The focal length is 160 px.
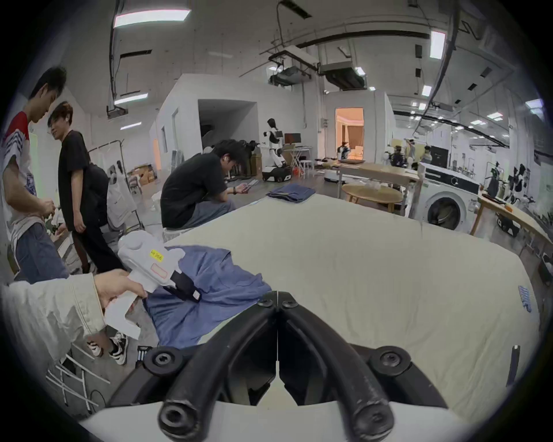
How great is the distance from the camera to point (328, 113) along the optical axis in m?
5.338

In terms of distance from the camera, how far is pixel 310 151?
18.654ft

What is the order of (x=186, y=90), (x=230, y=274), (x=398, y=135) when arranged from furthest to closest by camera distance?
(x=398, y=135) > (x=186, y=90) > (x=230, y=274)

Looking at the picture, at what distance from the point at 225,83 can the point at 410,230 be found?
16.705ft

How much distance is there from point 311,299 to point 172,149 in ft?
17.173

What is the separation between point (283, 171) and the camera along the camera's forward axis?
374.2 cm

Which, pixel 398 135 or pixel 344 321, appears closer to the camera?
pixel 344 321

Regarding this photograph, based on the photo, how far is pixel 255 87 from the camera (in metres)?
3.955

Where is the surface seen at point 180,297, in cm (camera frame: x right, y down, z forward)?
(-24.9, 20.0, 34.9)

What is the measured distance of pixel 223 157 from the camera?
116.4 centimetres

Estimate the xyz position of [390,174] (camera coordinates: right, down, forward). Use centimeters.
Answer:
(102.0, -41.6, 120.0)

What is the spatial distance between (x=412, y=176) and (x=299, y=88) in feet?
19.896

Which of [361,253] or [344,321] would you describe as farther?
[361,253]

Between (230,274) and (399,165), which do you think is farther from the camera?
(399,165)

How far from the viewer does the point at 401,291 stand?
37.6 cm

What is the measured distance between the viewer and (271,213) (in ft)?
2.911

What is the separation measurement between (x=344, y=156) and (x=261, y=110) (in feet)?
10.044

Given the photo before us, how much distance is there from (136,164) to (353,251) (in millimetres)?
9168

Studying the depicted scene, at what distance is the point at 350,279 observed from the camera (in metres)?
0.456

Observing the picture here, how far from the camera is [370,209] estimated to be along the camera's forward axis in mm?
909

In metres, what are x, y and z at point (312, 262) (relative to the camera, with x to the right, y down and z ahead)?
(0.121, 0.141, 0.537)

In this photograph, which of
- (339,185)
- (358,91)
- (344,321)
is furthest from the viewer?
(358,91)

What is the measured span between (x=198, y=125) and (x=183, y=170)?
333.8cm
